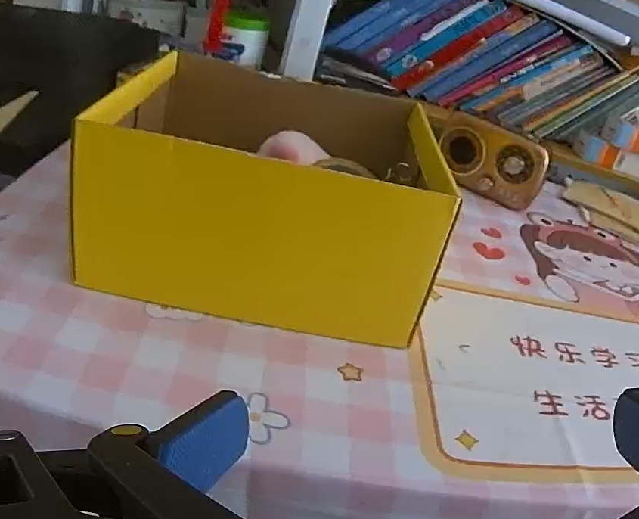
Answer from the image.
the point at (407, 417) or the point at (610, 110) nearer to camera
the point at (407, 417)
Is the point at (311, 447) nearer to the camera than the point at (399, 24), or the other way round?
the point at (311, 447)
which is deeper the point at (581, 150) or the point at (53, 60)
the point at (581, 150)
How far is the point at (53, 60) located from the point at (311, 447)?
60.4 centimetres
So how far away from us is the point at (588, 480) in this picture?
30.1 centimetres
